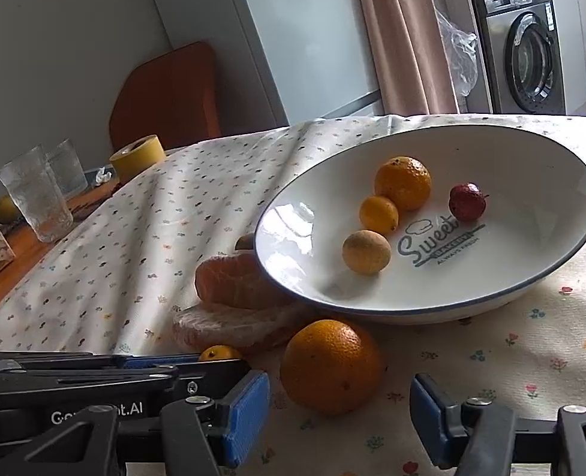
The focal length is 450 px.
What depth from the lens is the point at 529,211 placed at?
9.76 inches

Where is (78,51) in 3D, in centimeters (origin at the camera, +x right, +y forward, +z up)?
(-68.3, 120.4, 59.2)

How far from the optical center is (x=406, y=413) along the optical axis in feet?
0.579

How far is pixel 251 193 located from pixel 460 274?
0.244 metres

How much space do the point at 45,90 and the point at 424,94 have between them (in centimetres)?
114.3

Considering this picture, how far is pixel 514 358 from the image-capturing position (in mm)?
176

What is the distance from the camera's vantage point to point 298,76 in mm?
1074

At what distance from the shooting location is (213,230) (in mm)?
385

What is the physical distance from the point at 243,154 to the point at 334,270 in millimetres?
326

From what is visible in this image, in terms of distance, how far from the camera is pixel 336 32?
1.100 m

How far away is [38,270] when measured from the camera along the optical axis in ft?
1.455

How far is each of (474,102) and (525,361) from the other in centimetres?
150.2

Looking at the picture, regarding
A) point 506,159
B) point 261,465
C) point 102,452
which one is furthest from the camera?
point 506,159

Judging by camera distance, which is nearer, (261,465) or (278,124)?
(261,465)

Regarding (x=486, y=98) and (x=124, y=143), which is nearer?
(x=124, y=143)

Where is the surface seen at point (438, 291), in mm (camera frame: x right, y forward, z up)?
(77, 227, -28)

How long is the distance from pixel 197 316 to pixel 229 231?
12.4cm

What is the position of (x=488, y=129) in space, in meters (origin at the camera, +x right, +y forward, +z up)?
(0.142, 0.302, 0.083)

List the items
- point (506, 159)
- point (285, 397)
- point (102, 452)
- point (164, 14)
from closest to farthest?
point (102, 452) < point (285, 397) < point (506, 159) < point (164, 14)

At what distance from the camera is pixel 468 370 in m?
0.181

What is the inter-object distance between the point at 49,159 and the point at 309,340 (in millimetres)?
695

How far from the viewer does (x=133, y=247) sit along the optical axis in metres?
0.421

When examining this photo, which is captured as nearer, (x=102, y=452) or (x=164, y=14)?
(x=102, y=452)
